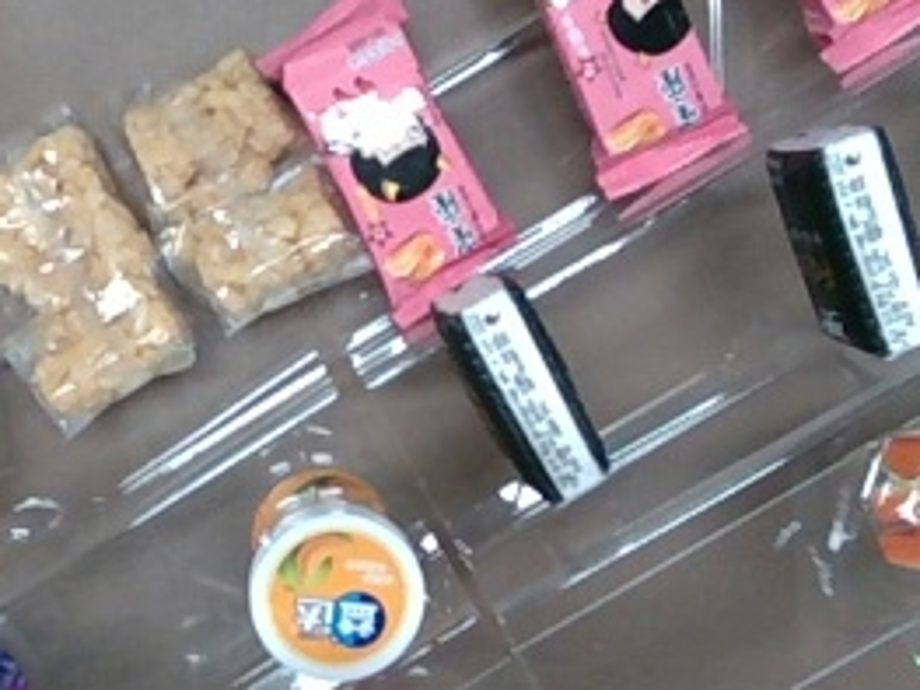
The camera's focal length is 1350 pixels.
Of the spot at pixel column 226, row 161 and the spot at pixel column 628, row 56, the spot at pixel column 226, row 161 is lower.
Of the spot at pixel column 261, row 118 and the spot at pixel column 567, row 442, the spot at pixel column 261, row 118 is lower.
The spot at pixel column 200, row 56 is 0 centimeters above the work surface.
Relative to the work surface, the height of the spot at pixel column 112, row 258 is 4 centimeters.
